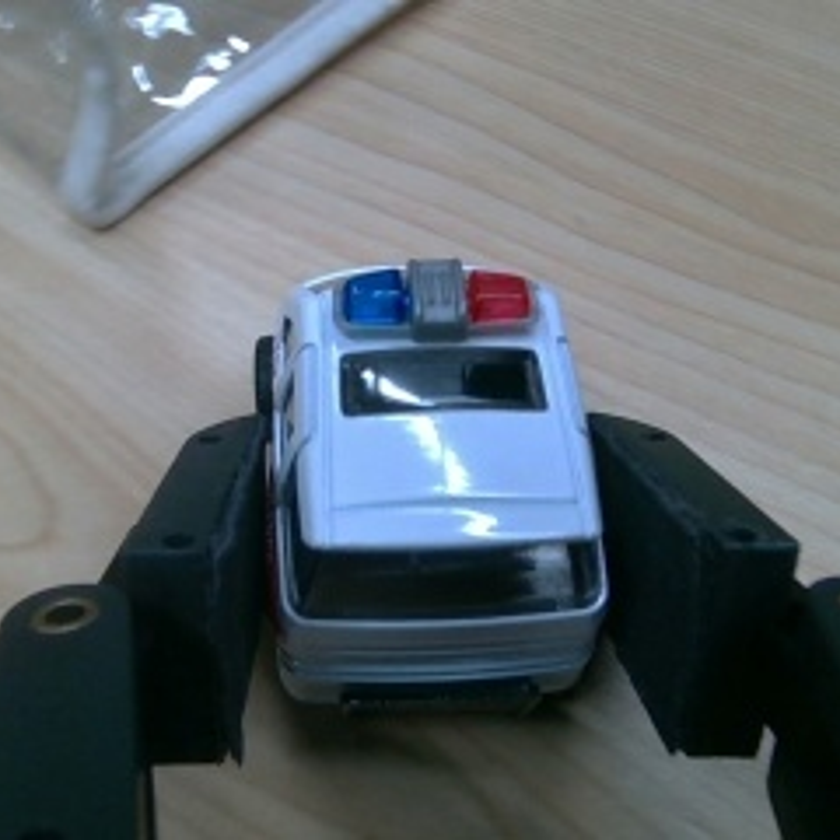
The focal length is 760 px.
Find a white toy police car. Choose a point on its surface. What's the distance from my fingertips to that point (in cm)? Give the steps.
Where the fingertips would meet: at (422, 478), depth ~ 11.2 cm
White toy police car: at (439, 568), depth ~ 7.6 cm
Forward = object depth - fingertip depth = 7.6 - 11.2 = -3.6 cm
Right of the fingertips ~ -0.1 cm
Down from the fingertips ~ 0.6 cm
Total distance = sqrt(forward**2 + right**2 + down**2) = sqrt((-3.6)**2 + (-0.1)**2 + 0.6**2) = 3.7 cm
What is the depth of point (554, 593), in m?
0.08
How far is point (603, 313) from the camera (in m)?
0.14
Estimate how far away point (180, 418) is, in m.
0.12
